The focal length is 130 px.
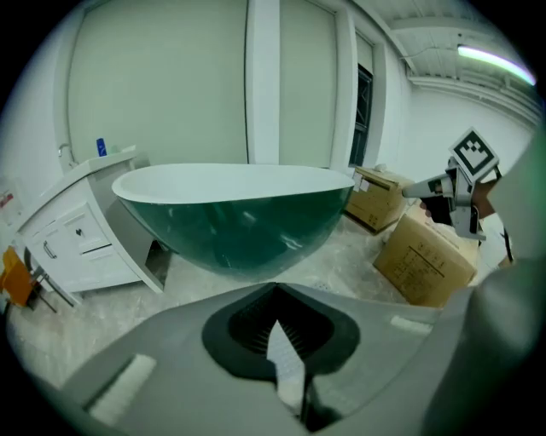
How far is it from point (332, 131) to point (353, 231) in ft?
3.671

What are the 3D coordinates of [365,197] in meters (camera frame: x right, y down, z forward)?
(0.869, -0.204, 1.075)

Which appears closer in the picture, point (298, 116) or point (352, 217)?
point (298, 116)

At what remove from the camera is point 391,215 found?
3.404 feet

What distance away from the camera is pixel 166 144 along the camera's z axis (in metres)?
0.701

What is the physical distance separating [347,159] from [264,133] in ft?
3.282

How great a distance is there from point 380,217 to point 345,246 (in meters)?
0.455

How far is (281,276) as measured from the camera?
75.1cm

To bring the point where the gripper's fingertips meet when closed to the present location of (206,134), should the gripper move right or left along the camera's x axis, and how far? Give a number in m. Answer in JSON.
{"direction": "left", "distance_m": 0.519}

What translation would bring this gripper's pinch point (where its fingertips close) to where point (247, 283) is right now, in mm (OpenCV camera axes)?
(-164, 322, 591)

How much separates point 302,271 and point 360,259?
1.574ft

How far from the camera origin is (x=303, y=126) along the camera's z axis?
1073mm

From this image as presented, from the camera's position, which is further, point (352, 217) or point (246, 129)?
point (352, 217)

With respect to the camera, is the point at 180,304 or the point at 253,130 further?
the point at 253,130

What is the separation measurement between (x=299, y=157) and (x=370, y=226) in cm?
99.4

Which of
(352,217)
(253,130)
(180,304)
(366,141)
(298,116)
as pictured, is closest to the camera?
(180,304)

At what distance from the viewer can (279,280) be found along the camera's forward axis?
72.6 centimetres

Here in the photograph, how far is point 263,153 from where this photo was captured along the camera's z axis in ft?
3.136

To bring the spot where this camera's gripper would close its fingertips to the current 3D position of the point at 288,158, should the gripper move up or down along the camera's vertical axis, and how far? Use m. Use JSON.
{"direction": "up", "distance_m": 0.650}

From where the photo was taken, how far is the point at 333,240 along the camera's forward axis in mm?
1028

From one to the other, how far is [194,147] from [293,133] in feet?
2.861

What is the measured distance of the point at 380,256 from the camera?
28.87 inches

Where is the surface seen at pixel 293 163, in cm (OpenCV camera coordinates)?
(18.9, -57.3, 123.9)

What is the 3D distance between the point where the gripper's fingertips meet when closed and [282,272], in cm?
71.3

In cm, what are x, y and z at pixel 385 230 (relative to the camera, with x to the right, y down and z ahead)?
(120.5, 12.1, 114.9)

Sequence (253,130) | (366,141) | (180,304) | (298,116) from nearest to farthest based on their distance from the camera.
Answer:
(180,304), (253,130), (298,116), (366,141)

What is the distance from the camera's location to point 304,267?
80.4cm
